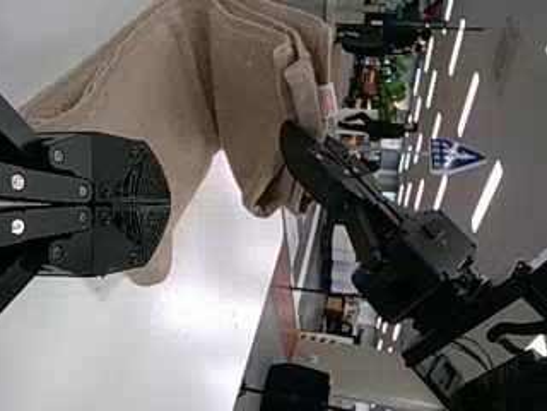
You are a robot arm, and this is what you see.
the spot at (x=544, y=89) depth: 3697 millimeters
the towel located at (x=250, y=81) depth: 295 millimeters
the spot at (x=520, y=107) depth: 4198 millimeters
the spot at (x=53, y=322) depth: 266 millimeters
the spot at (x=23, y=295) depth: 239 millimeters
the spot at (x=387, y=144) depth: 8309 millimeters
